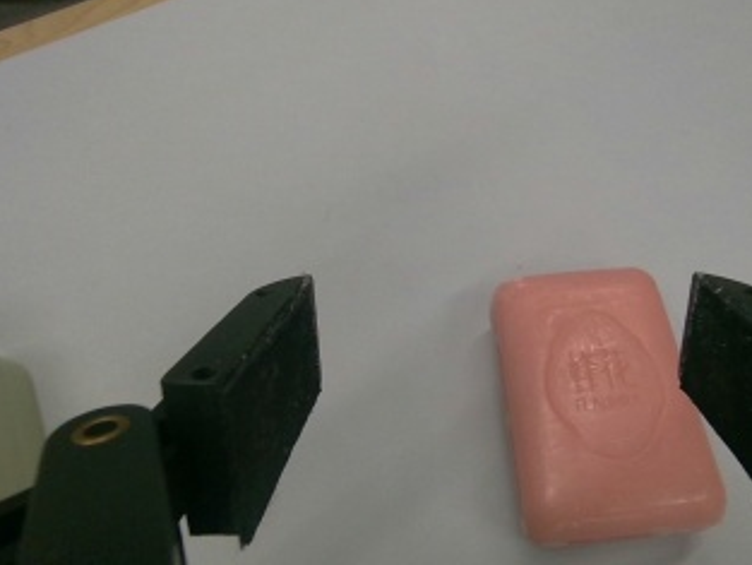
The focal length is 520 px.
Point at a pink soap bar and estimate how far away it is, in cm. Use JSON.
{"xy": [613, 462], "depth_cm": 13.5}
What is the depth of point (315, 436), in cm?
16.6
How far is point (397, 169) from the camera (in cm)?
22.4
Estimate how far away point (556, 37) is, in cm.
26.8
